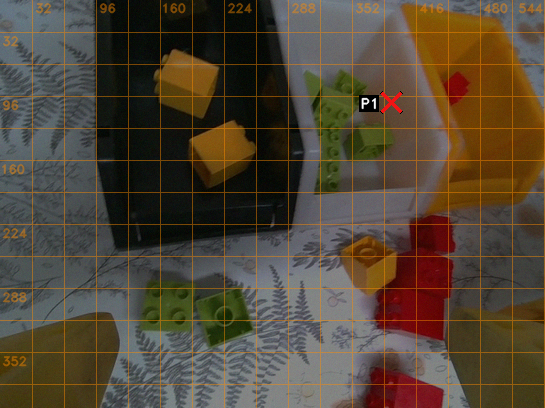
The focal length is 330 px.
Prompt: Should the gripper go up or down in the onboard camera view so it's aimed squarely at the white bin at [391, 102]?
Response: up

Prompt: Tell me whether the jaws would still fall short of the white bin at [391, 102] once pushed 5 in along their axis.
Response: yep

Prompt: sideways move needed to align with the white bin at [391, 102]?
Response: right 4 in

